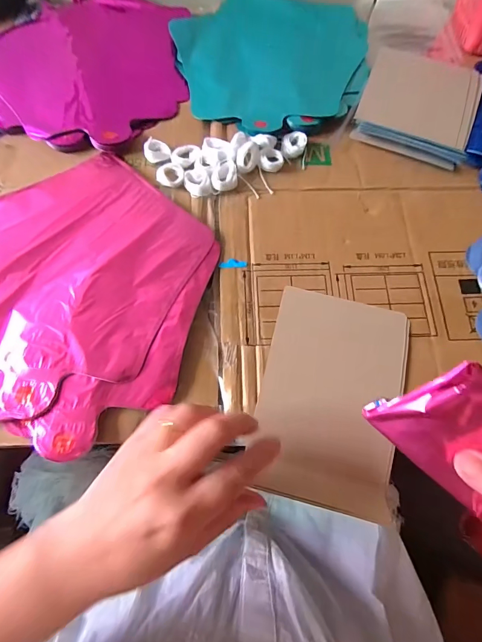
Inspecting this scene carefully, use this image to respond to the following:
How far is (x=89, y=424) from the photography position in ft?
0.915

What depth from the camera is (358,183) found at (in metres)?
0.381

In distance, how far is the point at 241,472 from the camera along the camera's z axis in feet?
0.696

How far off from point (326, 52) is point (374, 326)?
37.6 centimetres

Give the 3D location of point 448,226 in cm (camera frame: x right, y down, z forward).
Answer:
(20.9, -9.5, 36.5)

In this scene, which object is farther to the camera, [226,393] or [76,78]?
[76,78]

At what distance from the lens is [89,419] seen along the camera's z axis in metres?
0.281

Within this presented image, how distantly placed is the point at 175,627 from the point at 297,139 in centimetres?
46.0

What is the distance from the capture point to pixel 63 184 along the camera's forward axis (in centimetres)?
37.0

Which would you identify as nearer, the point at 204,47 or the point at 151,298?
the point at 151,298

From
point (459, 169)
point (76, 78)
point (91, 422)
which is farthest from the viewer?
point (76, 78)

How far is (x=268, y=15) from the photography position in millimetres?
482

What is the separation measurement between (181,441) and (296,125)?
0.358 metres

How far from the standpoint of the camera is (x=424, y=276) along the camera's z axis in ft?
1.134

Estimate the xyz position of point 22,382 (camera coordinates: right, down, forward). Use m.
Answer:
(-0.174, 0.049, 0.289)

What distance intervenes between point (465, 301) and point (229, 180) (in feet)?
0.838

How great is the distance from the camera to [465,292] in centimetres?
34.0

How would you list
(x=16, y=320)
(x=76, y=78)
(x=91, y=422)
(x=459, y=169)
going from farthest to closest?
(x=76, y=78) → (x=459, y=169) → (x=16, y=320) → (x=91, y=422)

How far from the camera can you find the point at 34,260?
0.336 m

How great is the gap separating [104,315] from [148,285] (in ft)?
0.151

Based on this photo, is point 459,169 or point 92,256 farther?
point 459,169

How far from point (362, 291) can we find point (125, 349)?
0.219 metres

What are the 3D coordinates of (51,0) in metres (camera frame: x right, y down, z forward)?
(-0.269, -0.456, 0.517)
